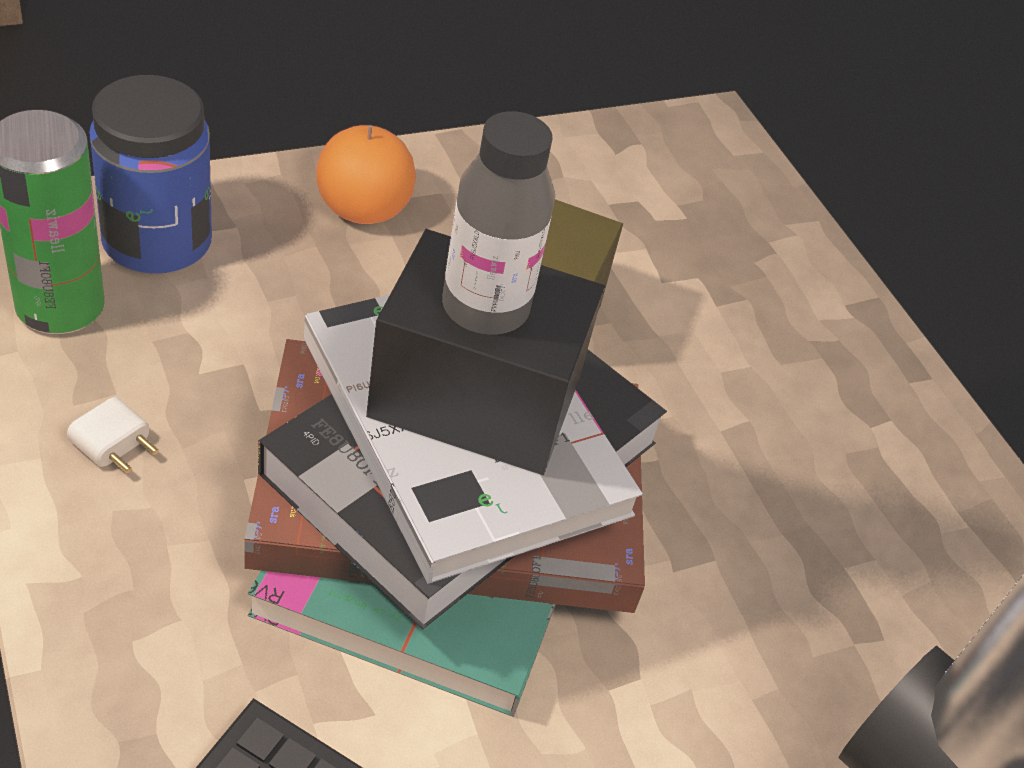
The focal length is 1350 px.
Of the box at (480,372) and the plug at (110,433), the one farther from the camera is the plug.
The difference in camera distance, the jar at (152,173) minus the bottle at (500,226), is 21 cm.
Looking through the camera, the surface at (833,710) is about 73 cm away.
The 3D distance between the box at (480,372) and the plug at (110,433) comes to 24 cm.
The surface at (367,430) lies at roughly 68 cm from the camera.
